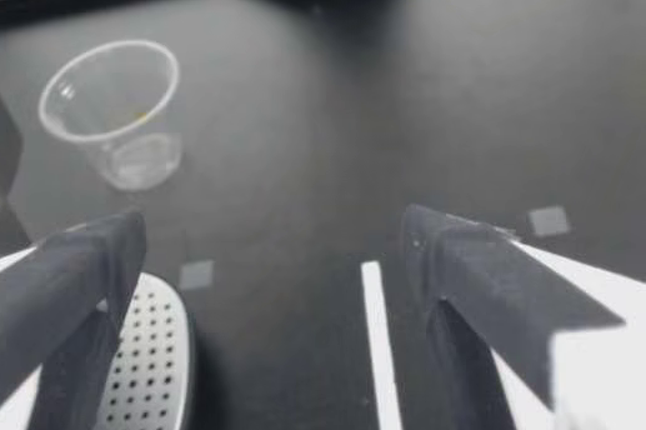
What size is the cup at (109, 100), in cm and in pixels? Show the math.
True size ≈ 9.1 cm
Opposite edges: (107, 43), (112, 183)
Apparent size = √((112 − 107)² + (183 − 43)²) = 140 px
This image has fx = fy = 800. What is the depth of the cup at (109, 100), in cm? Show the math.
Depth = focal length × true size ÷ apparent size = 800 × 9.1 ÷ 140 = 52.0 cm
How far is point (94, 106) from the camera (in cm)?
53.7
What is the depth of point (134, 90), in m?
0.543
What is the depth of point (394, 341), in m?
0.417
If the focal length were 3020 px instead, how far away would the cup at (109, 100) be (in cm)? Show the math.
Depth = focal length × true size ÷ apparent size = 3020 × 9.1 ÷ 140 = 196.3 cm
